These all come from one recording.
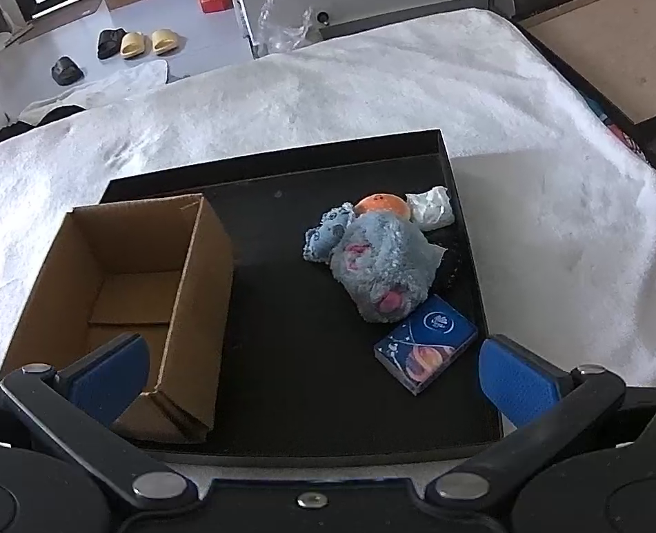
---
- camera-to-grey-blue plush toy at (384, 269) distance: 39 centimeters
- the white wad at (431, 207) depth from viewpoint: 47 centimeters
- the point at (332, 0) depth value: 157 centimeters
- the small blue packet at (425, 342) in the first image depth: 39 centimeters
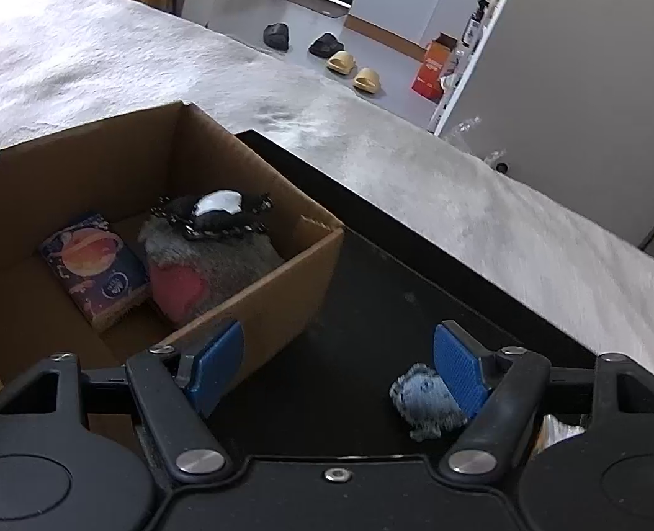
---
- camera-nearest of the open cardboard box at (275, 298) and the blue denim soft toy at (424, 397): the open cardboard box
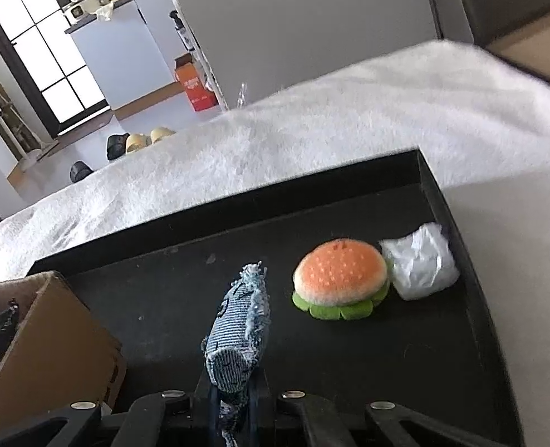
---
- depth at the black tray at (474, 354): 19 centimeters
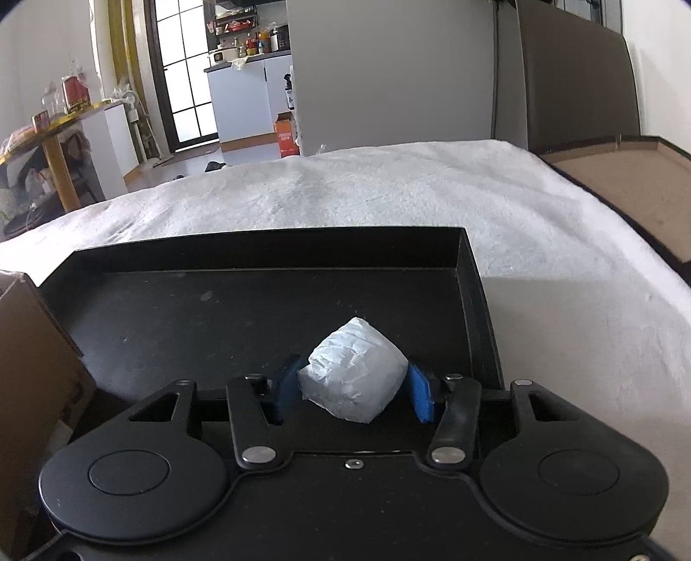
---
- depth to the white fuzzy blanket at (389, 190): 36 centimeters
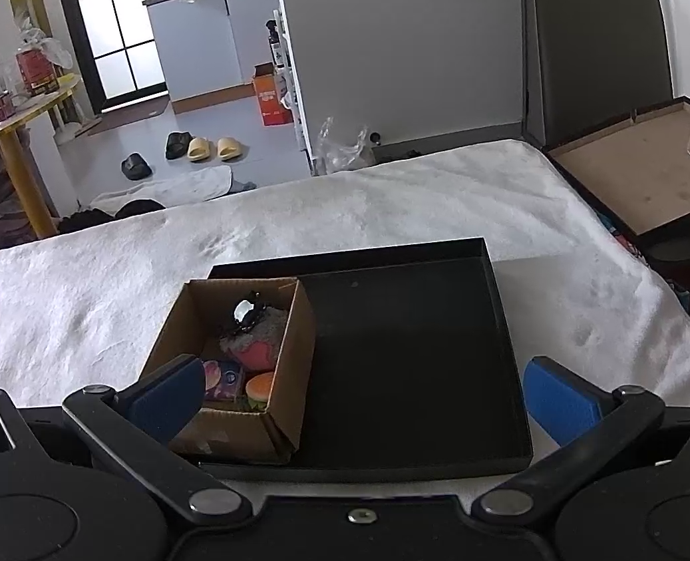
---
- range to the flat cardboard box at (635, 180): 77 centimeters
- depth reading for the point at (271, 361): 54 centimeters
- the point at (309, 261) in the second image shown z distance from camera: 24 centimeters
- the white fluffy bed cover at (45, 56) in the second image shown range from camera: 48 centimeters
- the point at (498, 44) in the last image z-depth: 168 centimeters
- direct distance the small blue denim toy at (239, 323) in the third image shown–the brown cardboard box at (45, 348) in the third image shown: 15 centimeters
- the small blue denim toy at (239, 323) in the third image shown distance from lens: 12 centimeters
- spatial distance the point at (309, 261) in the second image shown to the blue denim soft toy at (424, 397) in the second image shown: 13 centimeters
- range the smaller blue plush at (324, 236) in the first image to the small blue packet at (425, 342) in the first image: 15 centimeters
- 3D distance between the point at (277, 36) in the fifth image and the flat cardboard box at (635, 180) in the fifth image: 156 centimeters
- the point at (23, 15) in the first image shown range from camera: 260 centimeters
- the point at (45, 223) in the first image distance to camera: 62 centimeters
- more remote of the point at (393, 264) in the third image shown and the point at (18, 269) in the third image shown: the point at (18, 269) in the third image shown
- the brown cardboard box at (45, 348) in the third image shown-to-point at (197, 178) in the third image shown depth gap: 30 centimeters
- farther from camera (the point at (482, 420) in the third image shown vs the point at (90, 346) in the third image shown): the point at (90, 346) in the third image shown
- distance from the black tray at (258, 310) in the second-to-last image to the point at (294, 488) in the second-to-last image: 17 centimeters
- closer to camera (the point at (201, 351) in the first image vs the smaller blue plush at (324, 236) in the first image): the point at (201, 351) in the first image
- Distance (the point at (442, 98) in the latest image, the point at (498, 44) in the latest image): 31 centimeters
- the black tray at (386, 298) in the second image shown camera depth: 37 centimeters
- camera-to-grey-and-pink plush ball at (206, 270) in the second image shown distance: 24 centimeters
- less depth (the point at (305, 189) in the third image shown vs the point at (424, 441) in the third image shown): the point at (424, 441) in the third image shown
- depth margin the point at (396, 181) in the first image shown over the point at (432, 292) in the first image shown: 11 centimeters
